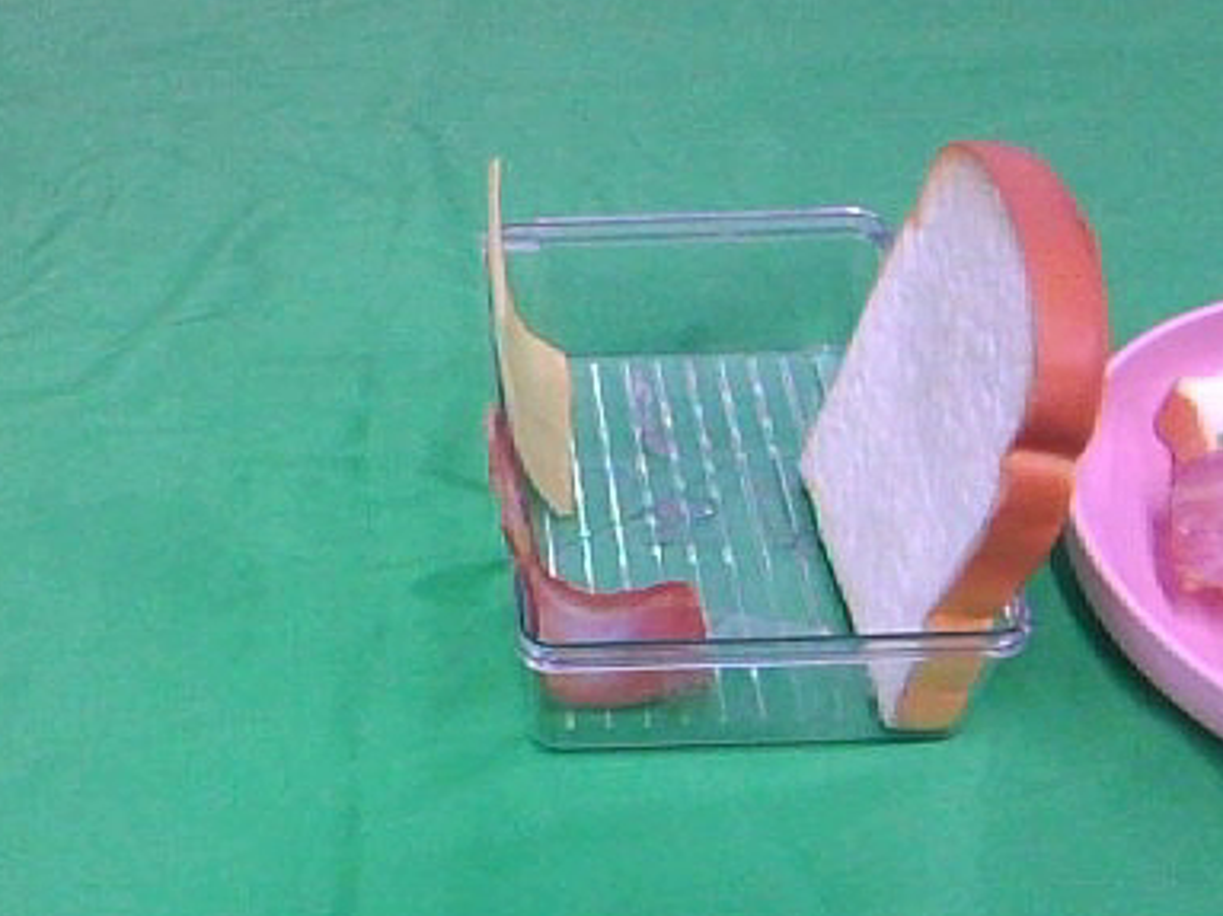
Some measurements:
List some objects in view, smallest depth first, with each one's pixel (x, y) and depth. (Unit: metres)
bread slice: [949, 432], 0.404 m
bacon slice: [662, 611], 0.446 m

